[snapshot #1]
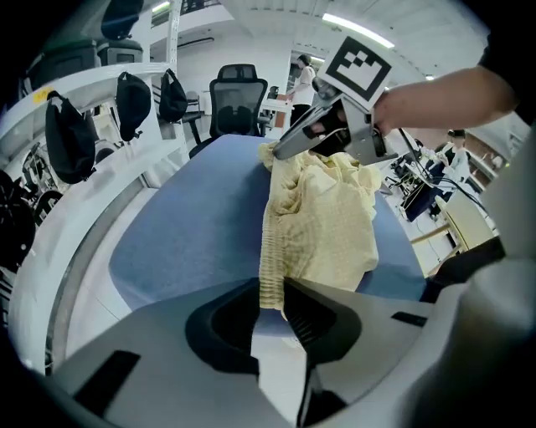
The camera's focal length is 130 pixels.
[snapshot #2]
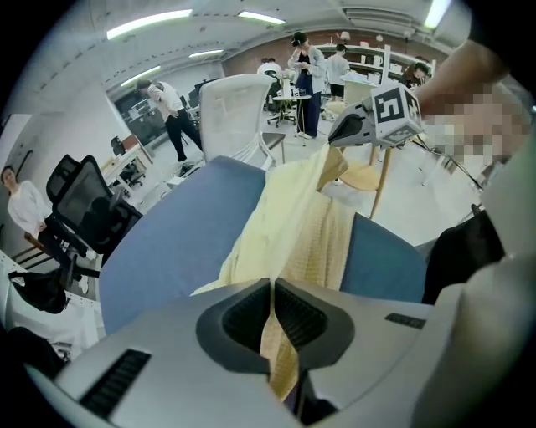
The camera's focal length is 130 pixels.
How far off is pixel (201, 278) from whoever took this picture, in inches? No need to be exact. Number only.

7

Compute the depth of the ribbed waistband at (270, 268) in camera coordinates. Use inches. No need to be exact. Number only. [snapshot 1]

4

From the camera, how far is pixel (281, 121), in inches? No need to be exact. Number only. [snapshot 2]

97

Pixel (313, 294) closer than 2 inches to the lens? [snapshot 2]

No.

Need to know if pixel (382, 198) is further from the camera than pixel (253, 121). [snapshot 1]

No.

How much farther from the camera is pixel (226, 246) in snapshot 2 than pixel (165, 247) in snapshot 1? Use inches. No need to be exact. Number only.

2

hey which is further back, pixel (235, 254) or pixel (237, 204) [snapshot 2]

pixel (237, 204)

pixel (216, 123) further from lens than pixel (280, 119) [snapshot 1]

No.

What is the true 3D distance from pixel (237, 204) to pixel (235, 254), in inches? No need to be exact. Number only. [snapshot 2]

5

